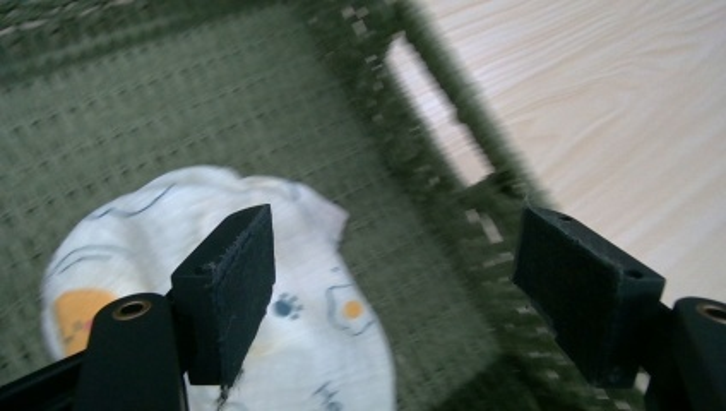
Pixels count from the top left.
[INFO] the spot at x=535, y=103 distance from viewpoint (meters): 0.300
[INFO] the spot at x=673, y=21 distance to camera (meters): 0.352
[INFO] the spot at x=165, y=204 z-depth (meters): 0.178
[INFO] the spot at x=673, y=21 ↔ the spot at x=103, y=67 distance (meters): 0.488
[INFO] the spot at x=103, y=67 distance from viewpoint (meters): 0.244
